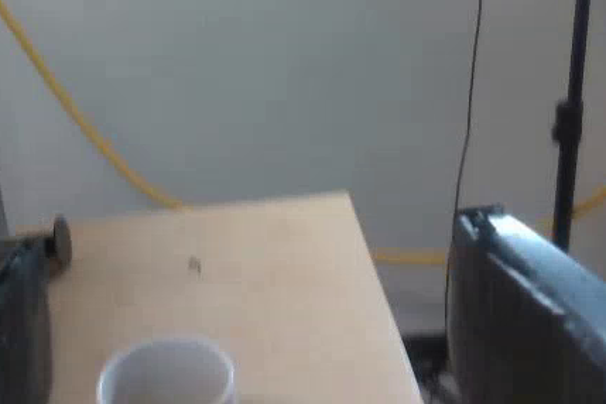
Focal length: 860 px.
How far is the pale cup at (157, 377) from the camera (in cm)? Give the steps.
True size ≈ 8.2 cm
Edges: (99, 377), (235, 377)
Size in pixels = 235 - 99 = 136 px
Depth = focal length * true size / size in pixels = 860 * 8.2 / 136 = 51.9 cm
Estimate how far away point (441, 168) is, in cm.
143.6
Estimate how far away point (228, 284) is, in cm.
75.0
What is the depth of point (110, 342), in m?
0.692
